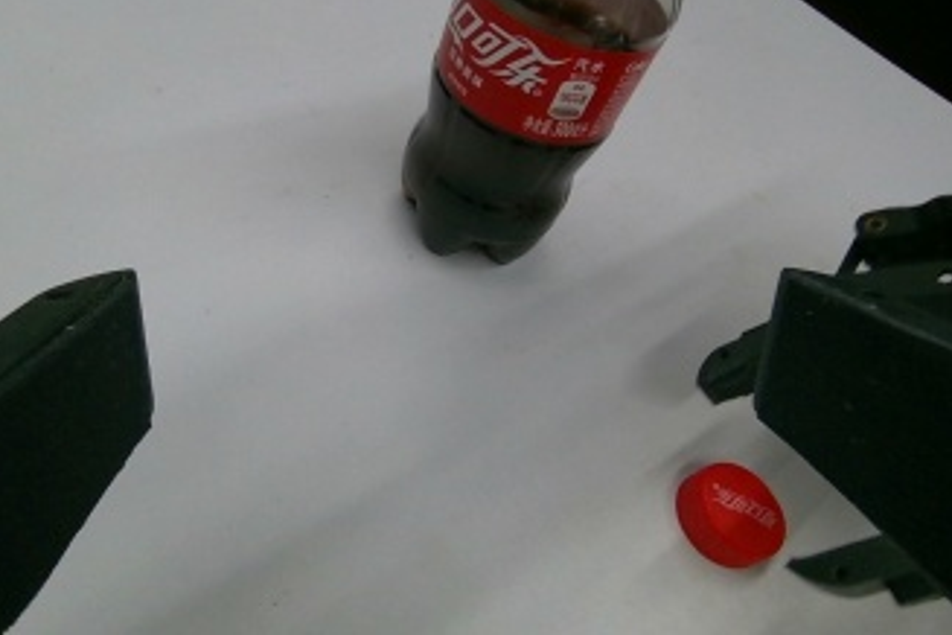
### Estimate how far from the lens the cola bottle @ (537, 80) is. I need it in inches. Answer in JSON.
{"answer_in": 6.9}

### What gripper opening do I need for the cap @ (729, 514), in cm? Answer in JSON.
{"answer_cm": 3.0}

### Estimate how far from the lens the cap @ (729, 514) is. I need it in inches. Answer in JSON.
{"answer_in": 7.5}

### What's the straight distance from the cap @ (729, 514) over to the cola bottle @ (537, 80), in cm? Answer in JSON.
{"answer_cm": 14.1}

